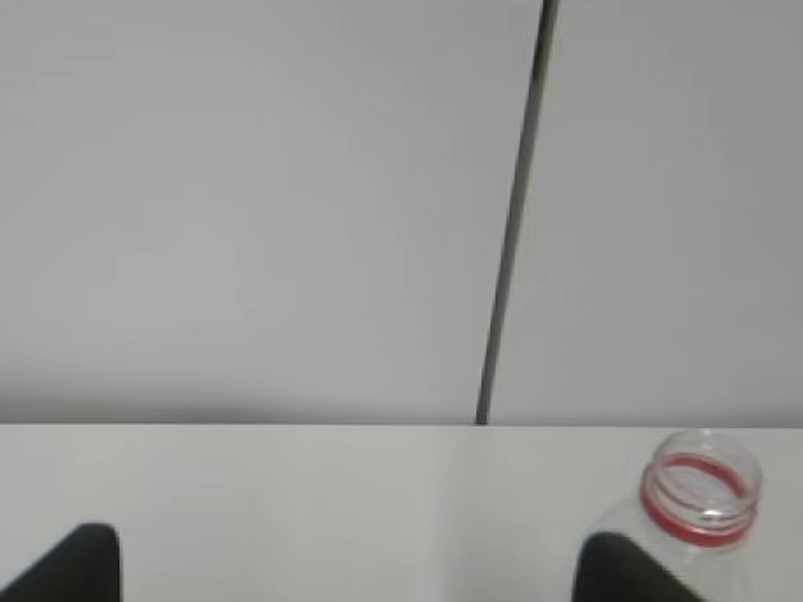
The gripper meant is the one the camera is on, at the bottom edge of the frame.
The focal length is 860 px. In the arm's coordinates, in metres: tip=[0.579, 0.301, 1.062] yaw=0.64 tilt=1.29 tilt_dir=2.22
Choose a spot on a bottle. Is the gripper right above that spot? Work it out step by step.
Bottle: at (689, 511)
Where the gripper would land: below the image
Error right in the image ~ 0.089 m
Error up in the image ~ 0.086 m
Image right, in the arm's axes = (cos(yaw), sin(yaw)) = (cos(0.64), sin(0.64)) = (0.802, 0.597)
Image up, in the arm's axes = (-sin(yaw), cos(yaw)) = (-0.597, 0.802)
Move = error right * image right + error up * image up = 0.089 * (0.802, 0.597) + 0.086 * (-0.597, 0.802) = (0.020, 0.122) m
Goal = tip + move = (0.579, 0.301) + (0.020, 0.122) = (0.599, 0.423) m
Length of the move = sqrt(0.020**2 + 0.122**2) = 0.124 m
Lined up (within 0.02 m)? 0.124 >= 0.02, so no
